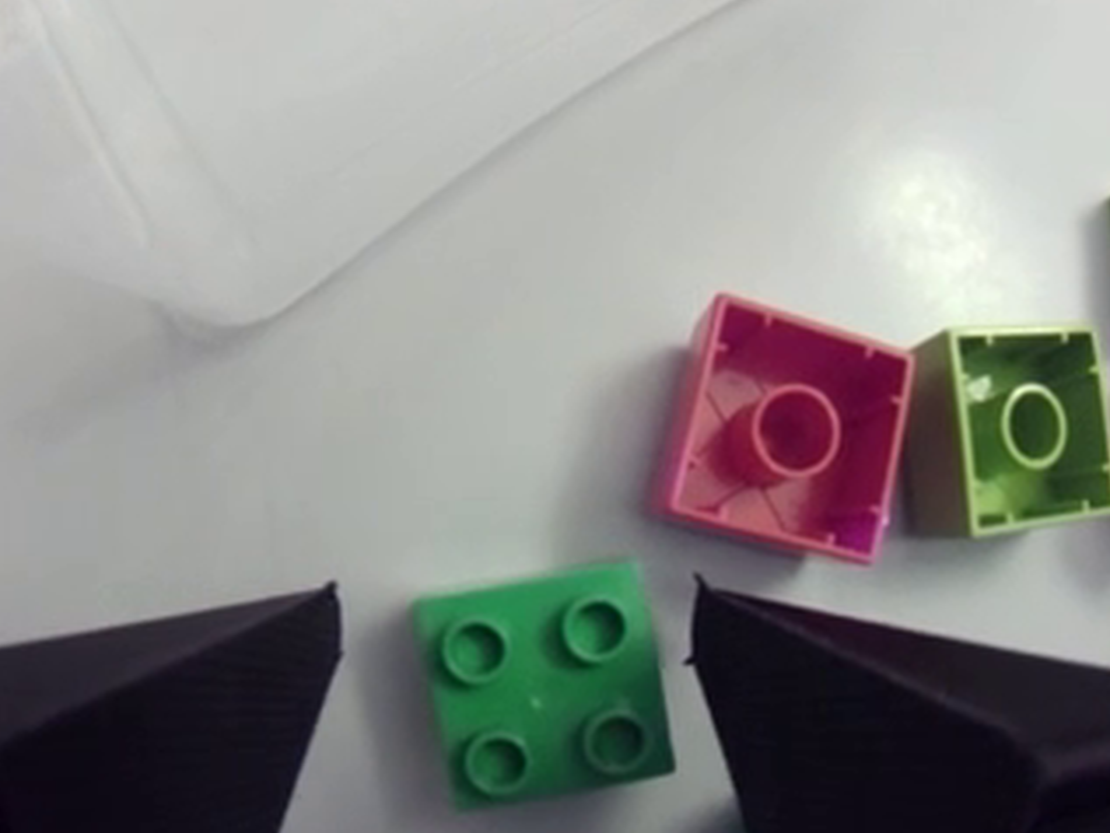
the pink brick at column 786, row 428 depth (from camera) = 4.4 in
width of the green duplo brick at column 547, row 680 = 1.2 in
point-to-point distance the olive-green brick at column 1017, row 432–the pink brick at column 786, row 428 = 1.7 in
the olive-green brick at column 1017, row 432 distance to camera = 4.4 in
